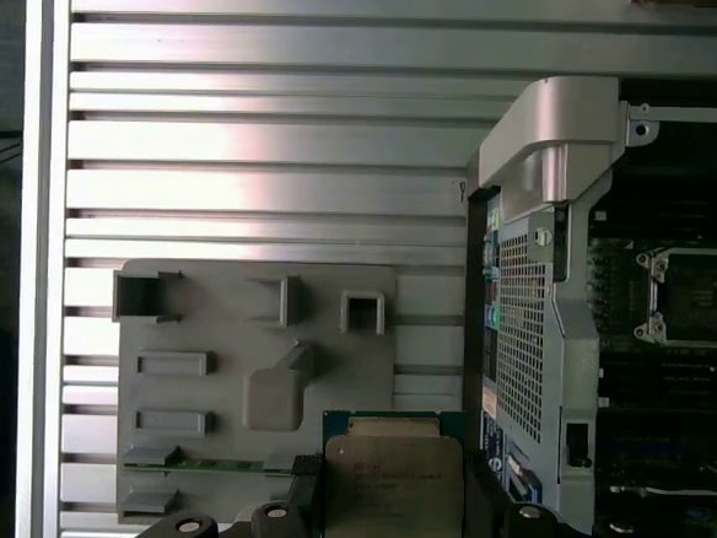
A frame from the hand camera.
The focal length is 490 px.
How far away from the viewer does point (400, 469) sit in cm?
Roughly 14.8 cm
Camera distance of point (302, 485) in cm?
Roughly 13.0 cm
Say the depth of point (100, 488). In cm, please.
Roughly 39.0 cm
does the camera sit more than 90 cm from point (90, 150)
No
